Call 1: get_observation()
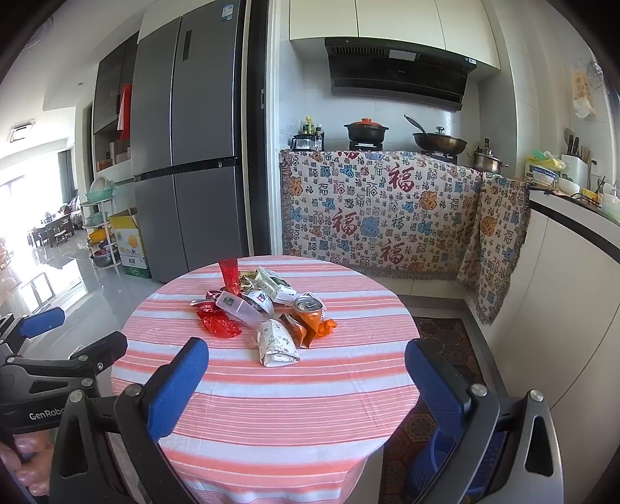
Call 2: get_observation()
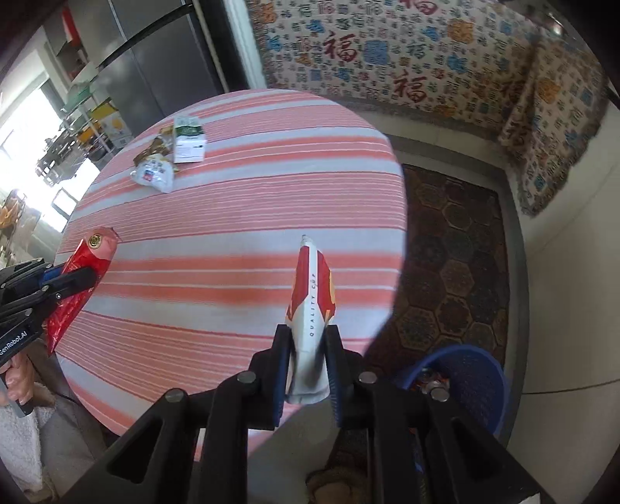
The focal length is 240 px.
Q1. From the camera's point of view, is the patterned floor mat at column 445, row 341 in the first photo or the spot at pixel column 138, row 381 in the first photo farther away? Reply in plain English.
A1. Of the two, the spot at pixel column 138, row 381 in the first photo and the patterned floor mat at column 445, row 341 in the first photo, the farther is the patterned floor mat at column 445, row 341 in the first photo.

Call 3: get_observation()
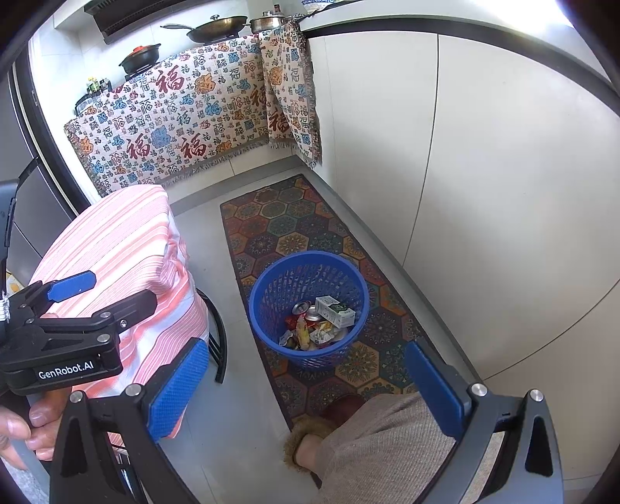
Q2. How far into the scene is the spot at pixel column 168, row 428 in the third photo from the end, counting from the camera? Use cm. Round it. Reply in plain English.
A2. In camera coordinates, the spot at pixel column 168, row 428 in the third photo from the end has a depth of 6cm.

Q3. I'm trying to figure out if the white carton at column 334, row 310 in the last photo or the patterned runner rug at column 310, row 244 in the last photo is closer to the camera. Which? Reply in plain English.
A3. Looking at the white carton at column 334, row 310 in the last photo and the patterned runner rug at column 310, row 244 in the last photo, the camera sits closer to the white carton.

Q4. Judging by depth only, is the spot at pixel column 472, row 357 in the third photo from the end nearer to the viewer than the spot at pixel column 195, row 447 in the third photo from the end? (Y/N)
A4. N

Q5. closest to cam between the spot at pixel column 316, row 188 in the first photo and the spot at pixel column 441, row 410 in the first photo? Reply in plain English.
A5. From the camera's viewpoint, the closer of the spot at pixel column 316, row 188 in the first photo and the spot at pixel column 441, row 410 in the first photo is the spot at pixel column 441, row 410 in the first photo.

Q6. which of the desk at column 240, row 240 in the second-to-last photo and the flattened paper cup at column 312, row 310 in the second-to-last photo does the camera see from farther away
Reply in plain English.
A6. Looking at the desk at column 240, row 240 in the second-to-last photo and the flattened paper cup at column 312, row 310 in the second-to-last photo, the one further back is the desk.

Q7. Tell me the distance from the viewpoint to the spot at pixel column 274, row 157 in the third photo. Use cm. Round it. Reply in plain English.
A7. The camera is separated from the spot at pixel column 274, row 157 in the third photo by 119cm.

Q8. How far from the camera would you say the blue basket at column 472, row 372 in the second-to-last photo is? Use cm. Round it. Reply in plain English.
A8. Looking through the camera, the blue basket at column 472, row 372 in the second-to-last photo is about 40cm away.

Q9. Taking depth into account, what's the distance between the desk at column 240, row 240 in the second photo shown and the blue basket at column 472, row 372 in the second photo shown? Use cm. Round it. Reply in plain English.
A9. Taking depth into account, the desk at column 240, row 240 in the second photo shown and the blue basket at column 472, row 372 in the second photo shown are 54cm apart.

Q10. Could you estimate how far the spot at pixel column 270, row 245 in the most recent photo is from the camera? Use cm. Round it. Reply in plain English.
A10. The spot at pixel column 270, row 245 in the most recent photo has a depth from the camera of 94cm.

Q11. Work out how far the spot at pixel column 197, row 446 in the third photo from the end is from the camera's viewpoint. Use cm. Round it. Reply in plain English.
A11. In camera coordinates, the spot at pixel column 197, row 446 in the third photo from the end has a depth of 24cm.

